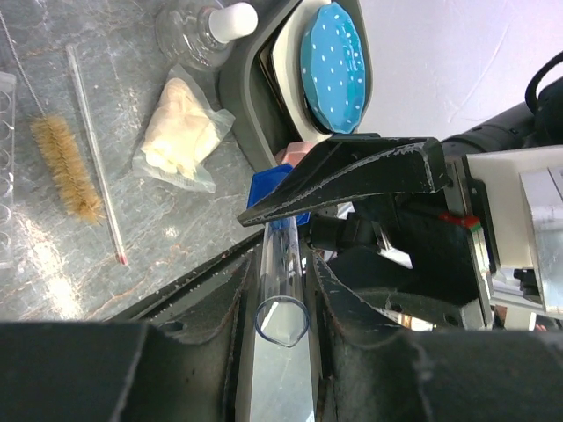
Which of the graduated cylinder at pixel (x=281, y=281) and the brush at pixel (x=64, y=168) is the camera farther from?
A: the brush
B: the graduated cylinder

A: the brush

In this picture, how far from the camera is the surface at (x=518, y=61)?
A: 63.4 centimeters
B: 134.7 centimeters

A: 63.4 centimeters

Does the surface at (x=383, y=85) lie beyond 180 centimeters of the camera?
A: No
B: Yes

A: No

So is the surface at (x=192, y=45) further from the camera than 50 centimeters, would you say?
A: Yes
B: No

B: No

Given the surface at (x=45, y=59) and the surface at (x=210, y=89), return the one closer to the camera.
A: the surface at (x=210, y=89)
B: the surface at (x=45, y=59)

B: the surface at (x=45, y=59)

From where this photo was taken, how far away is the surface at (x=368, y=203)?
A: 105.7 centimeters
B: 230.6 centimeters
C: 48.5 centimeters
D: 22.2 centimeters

D: 22.2 centimeters

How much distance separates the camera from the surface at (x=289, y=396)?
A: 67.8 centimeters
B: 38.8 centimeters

A: 67.8 centimeters

